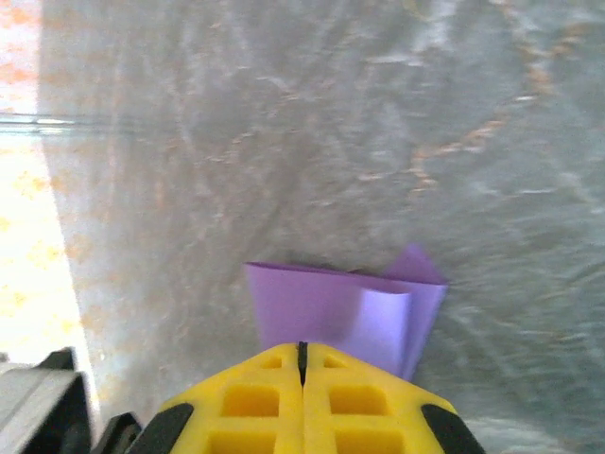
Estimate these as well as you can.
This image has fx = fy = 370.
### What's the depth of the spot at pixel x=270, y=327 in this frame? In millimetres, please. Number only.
155

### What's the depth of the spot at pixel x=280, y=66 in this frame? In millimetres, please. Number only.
127

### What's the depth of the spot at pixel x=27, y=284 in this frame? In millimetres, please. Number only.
669

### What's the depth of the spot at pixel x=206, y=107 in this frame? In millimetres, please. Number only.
171

